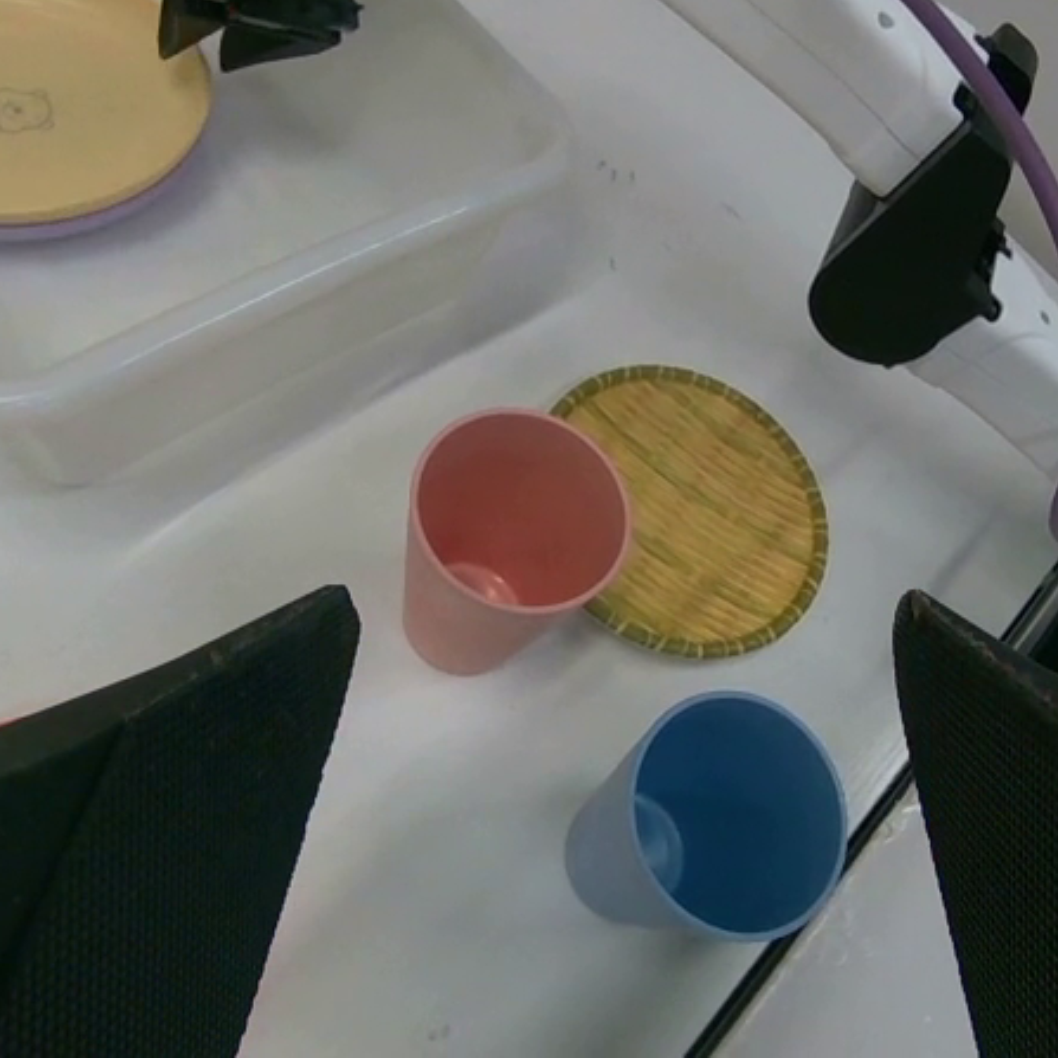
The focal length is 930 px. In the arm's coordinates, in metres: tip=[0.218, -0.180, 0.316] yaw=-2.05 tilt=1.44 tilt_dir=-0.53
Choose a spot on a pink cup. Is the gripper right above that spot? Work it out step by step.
Pink cup: pixel (521, 502)
Going straight down, the gripper lands at: (393, 882)
Error right in the picture ≈ 0.025 m
Error up in the picture ≈ 0.149 m
Picture right, in the arm's axes = (cos(yaw), sin(yaw)) = (cos(-2.05), sin(-2.05)) = (-0.461, -0.887)
Picture up, in the arm's axes = (-sin(yaw), cos(yaw)) = (0.887, -0.461)
Move = error right · picture right + error up · picture up = 0.025 · (-0.461, -0.887) + 0.149 · (0.887, -0.461) = (0.121, -0.091) m
New position = tip + move = (0.218, -0.180) + (0.121, -0.091) = (0.339, -0.271) m
Length of the move = √(0.121² + (-0.091)²) = 0.151 m
Lined up (within 0.02 m)? 0.151 ≥ 0.02, so no
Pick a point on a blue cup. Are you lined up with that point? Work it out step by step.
Blue cup: pixel (715, 834)
Going straight down, the gripper lands at: (393, 882)
Error right in the picture ≈ 0.134 m
Error up in the picture ≈ 0.024 m
Picture right, in the arm's axes = (cos(yaw), sin(yaw)) = (cos(-2.05), sin(-2.05)) = (-0.461, -0.887)
Picture up, in the arm's axes = (-sin(yaw), cos(yaw)) = (0.887, -0.461)
Move = error right · picture right + error up · picture up = 0.134 · (-0.461, -0.887) + 0.024 · (0.887, -0.461) = (-0.040, -0.130) m
New position = tip + move = (0.218, -0.180) + (-0.040, -0.130) = (0.178, -0.310) m
Length of the move = √((-0.040)² + (-0.130)²) = 0.136 m
Lined up (within 0.02 m)? 0.136 ≥ 0.02, so no
